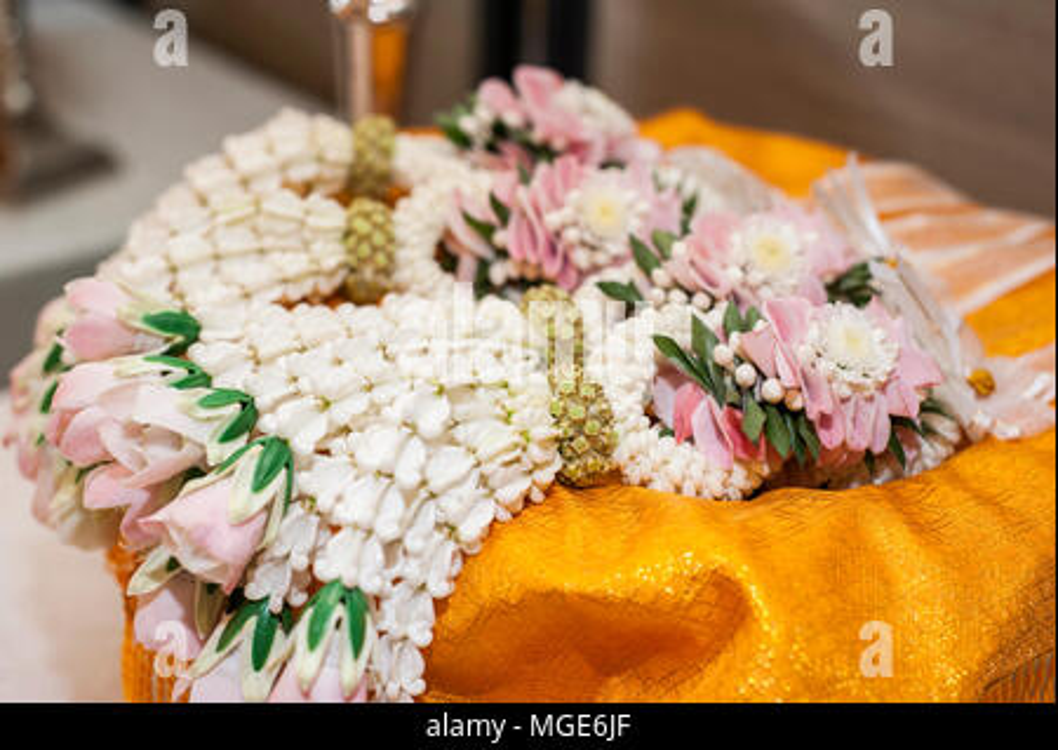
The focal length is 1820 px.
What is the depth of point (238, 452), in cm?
51.5
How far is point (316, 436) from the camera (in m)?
0.520
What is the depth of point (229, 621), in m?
0.526
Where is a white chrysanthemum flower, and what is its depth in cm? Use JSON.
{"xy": [600, 219], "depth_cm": 60.4}
